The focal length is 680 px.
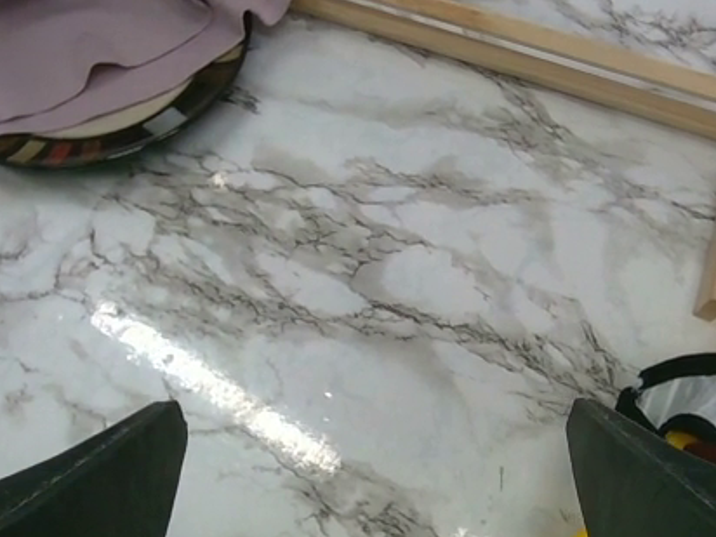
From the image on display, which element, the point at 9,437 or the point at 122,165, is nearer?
the point at 9,437

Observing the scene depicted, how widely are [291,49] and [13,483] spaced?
44.3 cm

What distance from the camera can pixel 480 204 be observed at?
1.429ft

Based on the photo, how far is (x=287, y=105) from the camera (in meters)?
0.478

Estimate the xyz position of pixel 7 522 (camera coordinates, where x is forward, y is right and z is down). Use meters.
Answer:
(0.084, -0.043, 0.031)

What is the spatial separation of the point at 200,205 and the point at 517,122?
8.51 inches

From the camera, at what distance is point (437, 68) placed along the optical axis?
0.489 m

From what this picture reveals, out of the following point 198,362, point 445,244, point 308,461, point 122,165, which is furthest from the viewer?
point 122,165

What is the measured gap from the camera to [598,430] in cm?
12.3

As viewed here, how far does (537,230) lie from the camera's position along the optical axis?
42.5 cm

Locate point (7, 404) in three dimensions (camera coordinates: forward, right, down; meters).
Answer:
(0.388, -0.196, 0.076)

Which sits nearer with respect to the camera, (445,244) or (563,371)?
(563,371)

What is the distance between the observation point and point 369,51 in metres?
0.498

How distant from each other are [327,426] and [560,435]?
0.422 feet

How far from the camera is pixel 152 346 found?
401 mm

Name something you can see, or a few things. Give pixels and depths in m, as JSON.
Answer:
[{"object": "dark-rimmed plate", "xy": [103, 141], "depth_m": 0.446}]

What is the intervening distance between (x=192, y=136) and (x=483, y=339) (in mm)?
237

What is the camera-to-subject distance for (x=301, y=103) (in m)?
0.479
